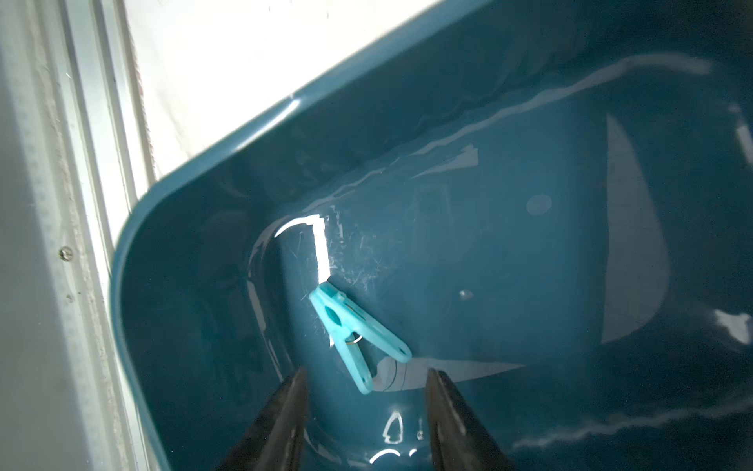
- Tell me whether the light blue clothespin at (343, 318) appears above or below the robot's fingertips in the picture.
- Above.
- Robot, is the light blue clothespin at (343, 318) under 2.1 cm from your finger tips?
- No.
